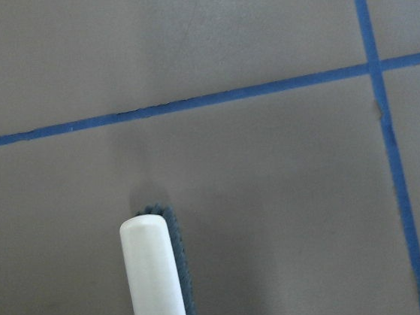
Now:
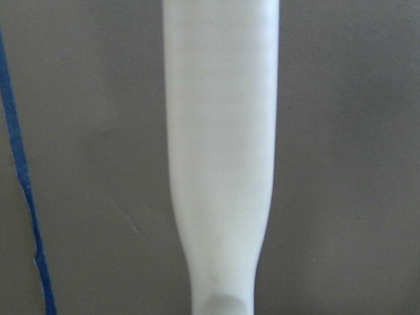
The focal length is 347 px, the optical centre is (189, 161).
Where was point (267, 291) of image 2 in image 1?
out of view
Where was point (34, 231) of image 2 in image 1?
out of view
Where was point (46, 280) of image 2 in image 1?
out of view
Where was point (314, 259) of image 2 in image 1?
out of view
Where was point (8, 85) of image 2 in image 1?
out of view
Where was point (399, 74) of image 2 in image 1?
[248, 268]
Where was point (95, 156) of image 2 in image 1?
out of view
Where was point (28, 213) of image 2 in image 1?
out of view
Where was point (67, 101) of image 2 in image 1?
[24, 281]
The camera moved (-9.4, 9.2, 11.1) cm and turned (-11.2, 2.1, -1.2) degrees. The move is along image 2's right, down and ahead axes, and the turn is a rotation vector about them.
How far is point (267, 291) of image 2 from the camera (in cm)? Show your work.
Match in image 1: out of view, so can't triangulate
Estimated depth ≈ 25.2 cm
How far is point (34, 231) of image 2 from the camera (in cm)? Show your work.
Match in image 1: out of view, so can't triangulate
Estimated depth ≈ 26.6 cm
